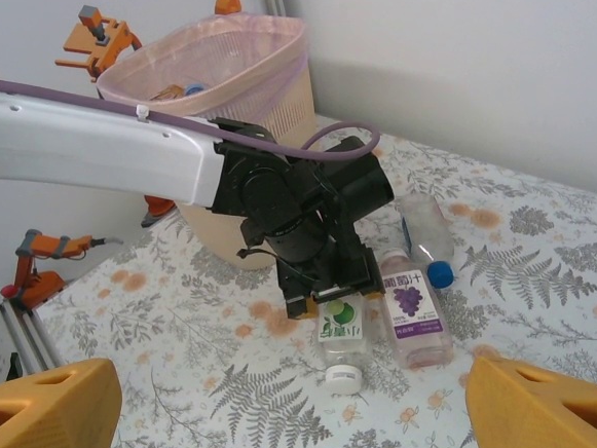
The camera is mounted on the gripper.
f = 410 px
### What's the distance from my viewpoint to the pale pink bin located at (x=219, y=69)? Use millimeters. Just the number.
665

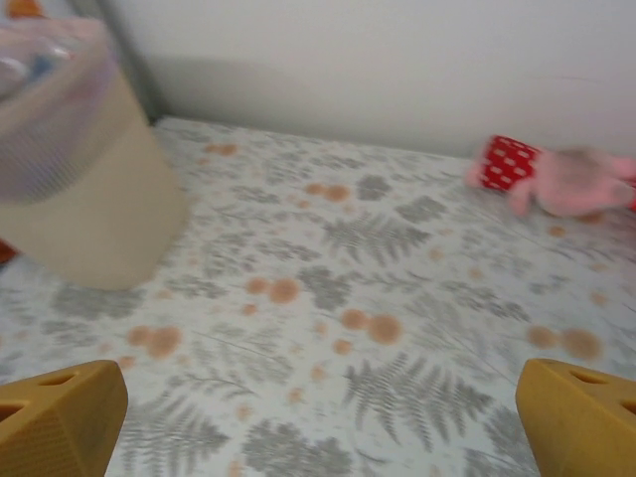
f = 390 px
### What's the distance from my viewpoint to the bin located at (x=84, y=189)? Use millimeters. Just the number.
450

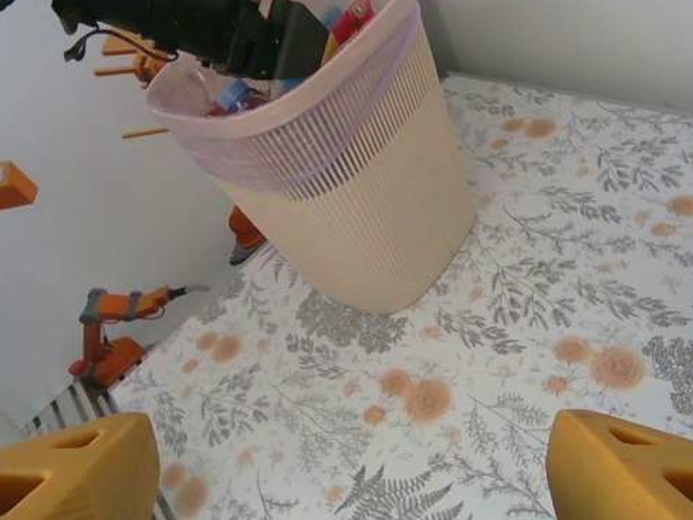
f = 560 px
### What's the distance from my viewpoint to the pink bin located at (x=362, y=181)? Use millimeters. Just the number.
492

